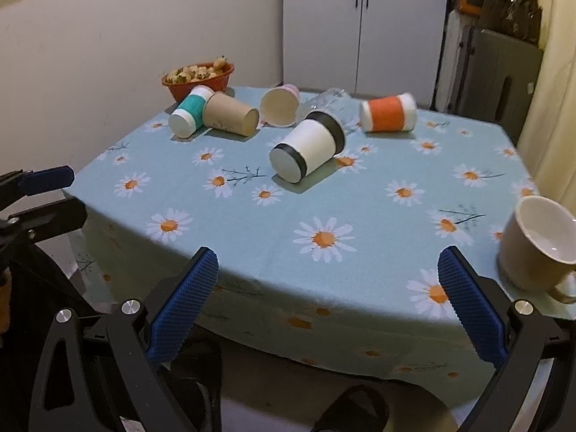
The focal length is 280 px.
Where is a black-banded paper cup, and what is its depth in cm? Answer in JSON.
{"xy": [318, 139], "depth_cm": 35.4}
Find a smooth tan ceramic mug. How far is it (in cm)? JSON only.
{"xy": [539, 262], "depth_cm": 18.4}
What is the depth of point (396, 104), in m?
0.46
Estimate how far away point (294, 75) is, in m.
1.77
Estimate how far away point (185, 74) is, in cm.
52.4
